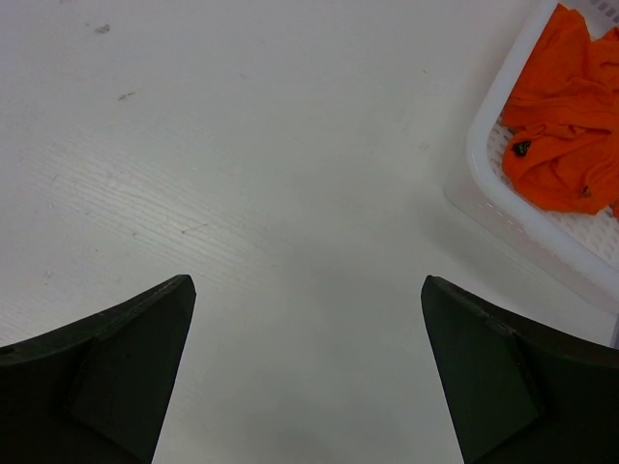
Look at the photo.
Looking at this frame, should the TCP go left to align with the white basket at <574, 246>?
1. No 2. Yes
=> 1
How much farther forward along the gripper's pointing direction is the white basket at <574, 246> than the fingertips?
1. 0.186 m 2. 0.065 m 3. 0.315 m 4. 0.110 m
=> 2
